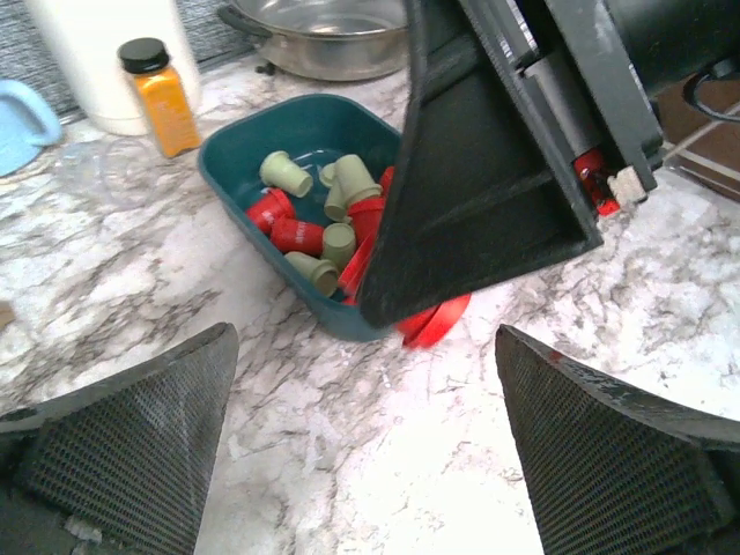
From the lens, the spot at pixel [31, 239] is about 409 mm away.
Subtracting the depth of the spot at pixel [535, 283] from that of the storage basket near [303, 121] gives 62 mm.
Checking the spot at pixel [433, 152] against the spot at pixel [537, 347], the farther from the camera turns out to be the spot at pixel [433, 152].
The straight-line distance between the storage basket near [303, 121] and the spot at pixel [537, 347] is 393 mm.
Measured from the camera, the spot at pixel [414, 29] is 123 mm away.
